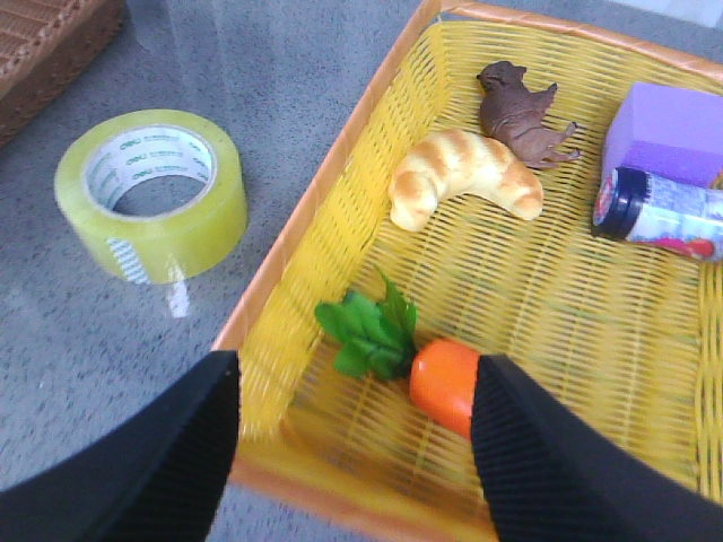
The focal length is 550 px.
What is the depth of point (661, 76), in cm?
41.5
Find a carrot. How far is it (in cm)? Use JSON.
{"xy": [375, 332], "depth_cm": 30.4}
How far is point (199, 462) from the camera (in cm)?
9.1
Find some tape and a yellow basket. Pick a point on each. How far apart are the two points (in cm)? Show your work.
Tape: pixel (137, 147), depth ≈ 37.8 cm
Yellow basket: pixel (611, 322), depth ≈ 34.9 cm
Offset across the image ≈ 32.8 cm
Depth offset = 37.8 − 34.9 = 2.9 cm
Straight-line distance = √(offset across the image² + depth offset²) = √(32.8² + 2.9²) = 32.9 cm
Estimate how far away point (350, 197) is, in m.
0.337
